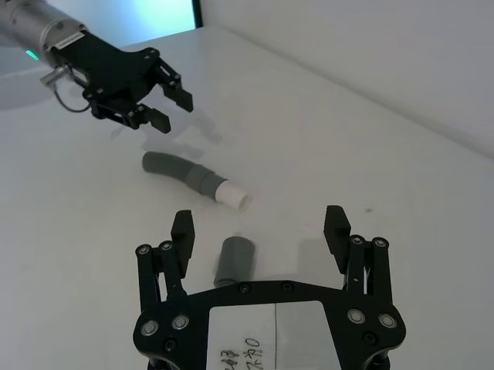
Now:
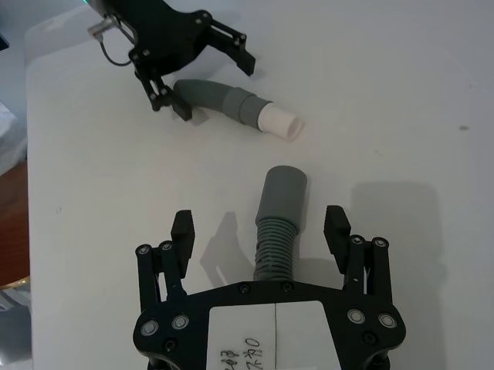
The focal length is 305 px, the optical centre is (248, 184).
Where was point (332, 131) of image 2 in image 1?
[274, 206]
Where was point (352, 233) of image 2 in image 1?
hidden
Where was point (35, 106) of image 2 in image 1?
out of view
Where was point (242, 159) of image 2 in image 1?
[201, 226]
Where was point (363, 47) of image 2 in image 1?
[297, 138]
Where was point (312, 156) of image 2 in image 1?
[259, 227]
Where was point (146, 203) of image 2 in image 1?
[112, 264]
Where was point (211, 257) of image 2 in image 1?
hidden
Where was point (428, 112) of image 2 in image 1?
[343, 195]
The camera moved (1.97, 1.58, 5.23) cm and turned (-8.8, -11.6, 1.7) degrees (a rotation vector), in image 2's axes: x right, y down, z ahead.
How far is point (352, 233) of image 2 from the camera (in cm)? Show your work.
In image 1: hidden, so can't triangulate
Depth ≈ 18.1 cm
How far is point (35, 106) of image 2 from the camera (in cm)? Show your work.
In image 1: out of view, so can't triangulate
Depth ≈ 40.9 cm
